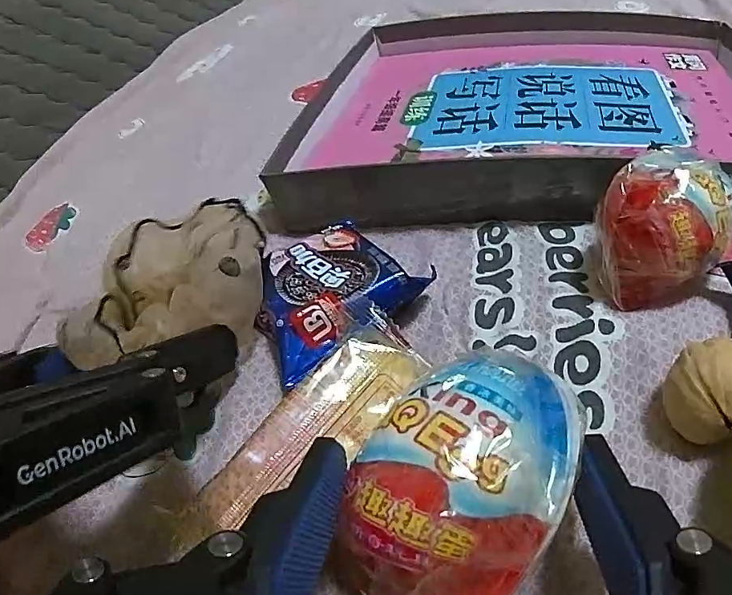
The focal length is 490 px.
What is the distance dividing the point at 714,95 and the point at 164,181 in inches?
15.46

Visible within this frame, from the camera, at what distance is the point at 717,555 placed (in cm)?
5.7

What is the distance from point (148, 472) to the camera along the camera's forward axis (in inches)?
6.77

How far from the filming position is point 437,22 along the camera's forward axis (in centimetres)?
36.9

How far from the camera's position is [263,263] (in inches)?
8.19

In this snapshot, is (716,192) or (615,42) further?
(615,42)

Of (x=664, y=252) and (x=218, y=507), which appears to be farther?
(x=664, y=252)

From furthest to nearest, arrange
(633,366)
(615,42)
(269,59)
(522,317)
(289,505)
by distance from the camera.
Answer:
(269,59) > (615,42) > (522,317) > (633,366) > (289,505)

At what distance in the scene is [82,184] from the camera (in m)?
0.382

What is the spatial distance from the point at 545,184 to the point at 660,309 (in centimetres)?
7.9

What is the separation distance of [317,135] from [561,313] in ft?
0.670

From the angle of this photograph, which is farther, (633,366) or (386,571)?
(633,366)

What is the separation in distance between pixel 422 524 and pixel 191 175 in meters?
0.307

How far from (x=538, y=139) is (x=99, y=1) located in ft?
2.533

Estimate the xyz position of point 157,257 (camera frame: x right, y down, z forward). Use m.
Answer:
(-0.084, -0.016, 0.185)

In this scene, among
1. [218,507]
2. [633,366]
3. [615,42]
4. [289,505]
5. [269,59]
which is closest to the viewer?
[289,505]

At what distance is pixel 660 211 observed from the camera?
0.145 meters

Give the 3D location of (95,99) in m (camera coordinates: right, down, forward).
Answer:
(-0.435, -0.303, 0.640)

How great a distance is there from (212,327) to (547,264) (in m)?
0.136

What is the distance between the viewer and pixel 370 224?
0.250m

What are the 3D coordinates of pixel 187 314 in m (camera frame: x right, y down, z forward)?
(-0.065, 0.006, 0.170)

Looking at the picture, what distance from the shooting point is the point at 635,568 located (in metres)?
0.063

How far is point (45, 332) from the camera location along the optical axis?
0.826 ft
